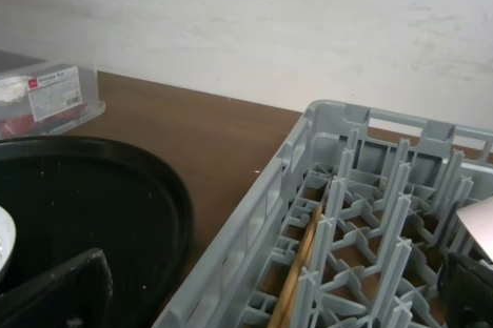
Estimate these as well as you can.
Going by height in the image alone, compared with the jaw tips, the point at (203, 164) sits higher.
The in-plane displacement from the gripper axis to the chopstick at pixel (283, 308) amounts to 1cm right and 15cm down.
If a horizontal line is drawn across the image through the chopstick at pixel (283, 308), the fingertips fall above it.
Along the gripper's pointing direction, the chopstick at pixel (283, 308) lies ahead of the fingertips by 11cm.
